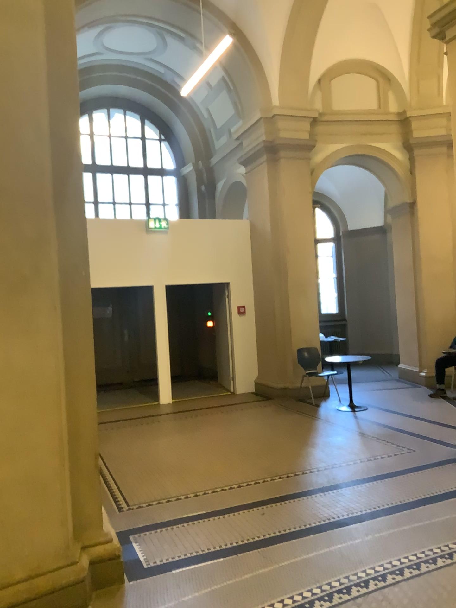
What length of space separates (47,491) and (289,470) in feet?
8.38

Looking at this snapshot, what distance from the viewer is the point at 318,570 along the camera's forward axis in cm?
295

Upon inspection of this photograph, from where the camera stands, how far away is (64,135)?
2.96m

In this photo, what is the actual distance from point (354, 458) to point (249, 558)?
6.56 ft

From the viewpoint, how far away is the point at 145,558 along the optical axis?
3160 mm

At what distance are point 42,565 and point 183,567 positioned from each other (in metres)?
0.83

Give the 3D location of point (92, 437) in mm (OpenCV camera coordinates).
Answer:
(-810, 842, 3057)

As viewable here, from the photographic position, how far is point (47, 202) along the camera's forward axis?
2.87m

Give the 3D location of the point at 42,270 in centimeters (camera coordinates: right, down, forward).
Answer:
(-101, -15, 278)

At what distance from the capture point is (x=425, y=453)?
4.81m

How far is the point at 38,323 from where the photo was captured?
8.92ft

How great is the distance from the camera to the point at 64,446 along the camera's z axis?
2801 mm

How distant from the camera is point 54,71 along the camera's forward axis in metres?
2.88

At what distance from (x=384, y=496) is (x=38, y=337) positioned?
2.89 m

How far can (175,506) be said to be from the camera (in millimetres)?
3986

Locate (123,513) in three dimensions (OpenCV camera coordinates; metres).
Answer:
(-0.78, 1.63, 3.84)
